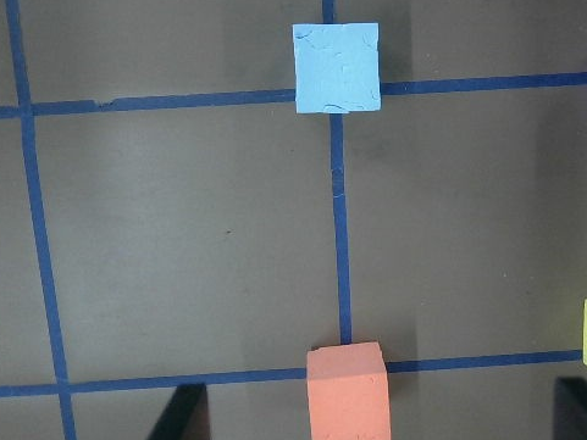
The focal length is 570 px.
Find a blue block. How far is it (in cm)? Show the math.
Position in the image: (337, 60)
Opposite edges: (335, 24), (338, 112)
Apparent size = √((338 − 335)² + (112 − 24)²) = 88 px
Real size ≈ 6.0 cm
Depth = focal length × real size ÷ apparent size = 570 × 6.0 ÷ 88 = 38.9 cm
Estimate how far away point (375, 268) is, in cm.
47.8
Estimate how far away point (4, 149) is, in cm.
45.3
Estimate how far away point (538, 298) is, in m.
0.487
